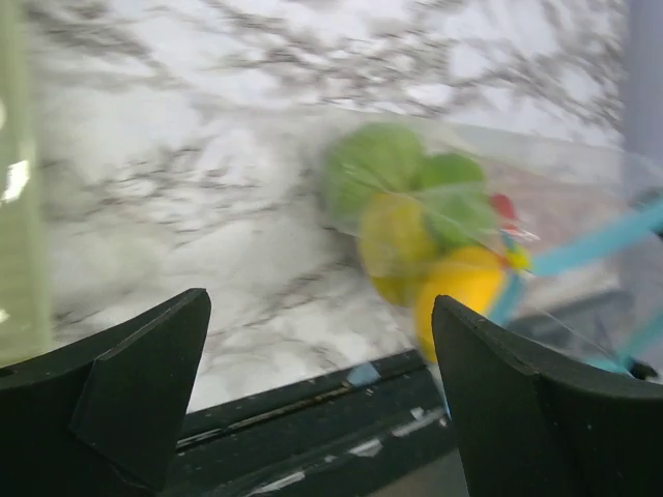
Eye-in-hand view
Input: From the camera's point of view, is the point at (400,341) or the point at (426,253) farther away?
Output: point at (400,341)
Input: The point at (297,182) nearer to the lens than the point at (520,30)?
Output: yes
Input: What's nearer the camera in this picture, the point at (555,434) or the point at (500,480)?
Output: point at (555,434)
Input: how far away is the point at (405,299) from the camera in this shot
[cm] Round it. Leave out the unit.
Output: 31
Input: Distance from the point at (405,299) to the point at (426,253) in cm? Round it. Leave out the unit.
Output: 4
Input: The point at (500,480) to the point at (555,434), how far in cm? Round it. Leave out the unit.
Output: 3
